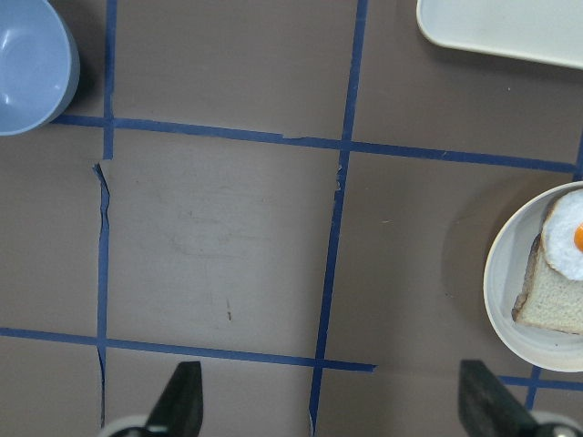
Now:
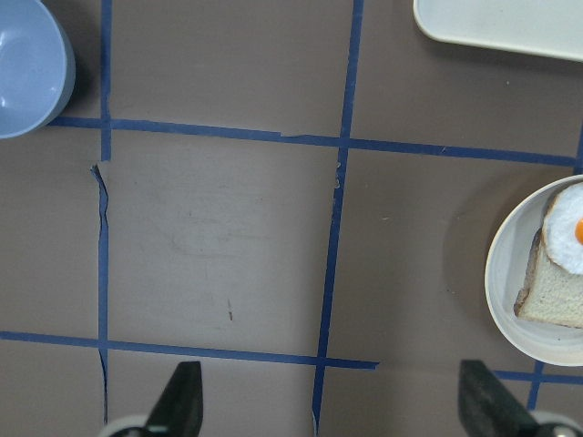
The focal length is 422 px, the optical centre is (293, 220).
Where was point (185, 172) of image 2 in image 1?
[186, 172]
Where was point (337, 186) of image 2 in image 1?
[338, 188]
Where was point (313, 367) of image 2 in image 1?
[311, 368]
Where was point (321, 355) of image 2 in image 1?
[318, 357]
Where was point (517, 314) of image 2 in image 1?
[515, 319]
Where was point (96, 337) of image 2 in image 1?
[94, 335]
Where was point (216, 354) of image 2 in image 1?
[214, 354]
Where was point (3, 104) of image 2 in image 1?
[6, 101]
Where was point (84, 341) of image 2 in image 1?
[83, 339]
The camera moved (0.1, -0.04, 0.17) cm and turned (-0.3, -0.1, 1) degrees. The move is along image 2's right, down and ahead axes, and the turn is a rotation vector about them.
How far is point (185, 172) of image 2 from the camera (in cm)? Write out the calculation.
Same point in image 1: (186, 172)
Lens distortion: small
Corrected for the turn = (186, 172) rotated by (0.3, 0.1, -1) degrees = (186, 172)
Shift in x = 186 - 185 = 1 px, too small to triangulate
Depth by eye ≈ 42.9 cm
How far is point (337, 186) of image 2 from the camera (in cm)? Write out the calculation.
Same point in image 1: (338, 188)
Lens distortion: small
Corrected for the turn = (338, 188) rotated by (0.3, 0.1, -1) degrees = (338, 185)
Shift in x = 338 - 337 = 1 px, too small to triangulate
Depth by eye ≈ 43.1 cm
